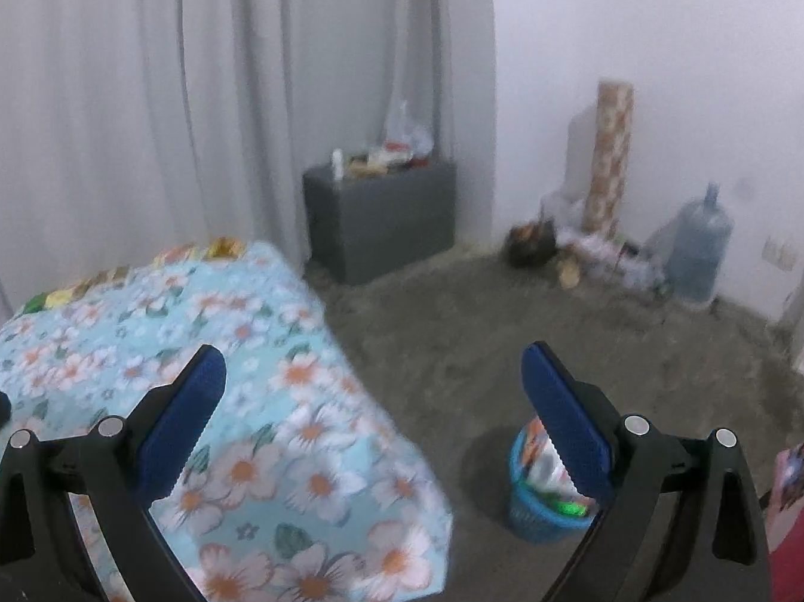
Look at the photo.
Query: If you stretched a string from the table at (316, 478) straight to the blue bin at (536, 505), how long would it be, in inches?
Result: The distance is about 15.7 in.
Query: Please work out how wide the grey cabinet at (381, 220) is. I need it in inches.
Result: About 14.4 in, judging by the image.
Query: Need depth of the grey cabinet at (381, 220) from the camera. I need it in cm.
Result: Depth: 126.4 cm.
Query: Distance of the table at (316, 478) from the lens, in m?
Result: It's 0.239 m away.
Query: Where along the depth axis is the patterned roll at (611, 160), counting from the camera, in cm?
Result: That's 122.8 cm.
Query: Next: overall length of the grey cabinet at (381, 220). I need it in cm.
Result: Somewhere around 57.0 cm.
